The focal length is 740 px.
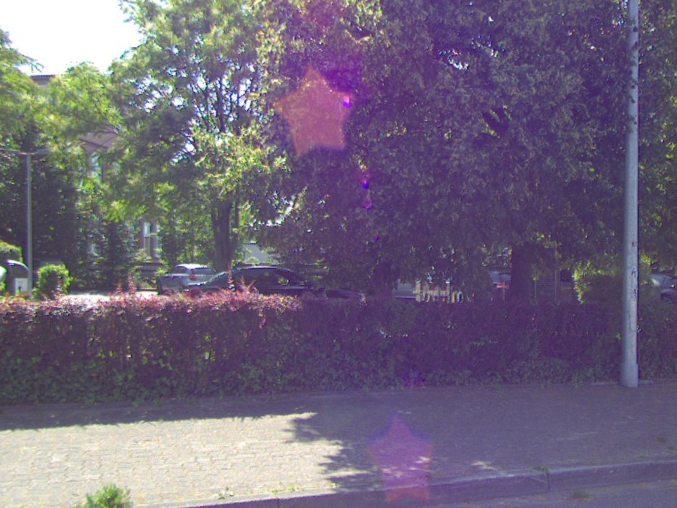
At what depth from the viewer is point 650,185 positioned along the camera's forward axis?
459 inches

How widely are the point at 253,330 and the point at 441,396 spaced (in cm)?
215

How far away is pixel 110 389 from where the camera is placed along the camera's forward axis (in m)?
7.39

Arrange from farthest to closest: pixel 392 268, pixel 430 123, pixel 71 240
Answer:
pixel 71 240, pixel 392 268, pixel 430 123

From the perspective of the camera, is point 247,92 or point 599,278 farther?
point 599,278

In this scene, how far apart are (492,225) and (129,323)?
4667 millimetres

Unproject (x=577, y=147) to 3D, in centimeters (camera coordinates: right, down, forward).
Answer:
(294, -125, 894)

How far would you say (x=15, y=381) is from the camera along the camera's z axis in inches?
280

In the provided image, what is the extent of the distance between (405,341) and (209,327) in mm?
2192

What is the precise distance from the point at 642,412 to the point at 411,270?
11.9 feet

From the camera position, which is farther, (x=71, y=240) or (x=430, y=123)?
(x=71, y=240)

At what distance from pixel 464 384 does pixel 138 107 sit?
17658 millimetres

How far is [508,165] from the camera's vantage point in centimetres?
883

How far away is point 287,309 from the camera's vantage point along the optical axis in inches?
313

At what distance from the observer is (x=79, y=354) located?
23.8ft

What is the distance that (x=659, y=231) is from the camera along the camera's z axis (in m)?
11.8

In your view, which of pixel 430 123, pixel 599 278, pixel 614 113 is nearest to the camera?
pixel 430 123

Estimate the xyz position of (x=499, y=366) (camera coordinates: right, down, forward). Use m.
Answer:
(1.92, 1.29, 8.72)

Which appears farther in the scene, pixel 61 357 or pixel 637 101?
pixel 637 101

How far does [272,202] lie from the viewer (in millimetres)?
11132

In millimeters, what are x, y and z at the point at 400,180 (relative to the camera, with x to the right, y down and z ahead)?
(705, -791, 8287)

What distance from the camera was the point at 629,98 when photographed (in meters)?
8.89

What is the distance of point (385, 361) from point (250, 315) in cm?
161
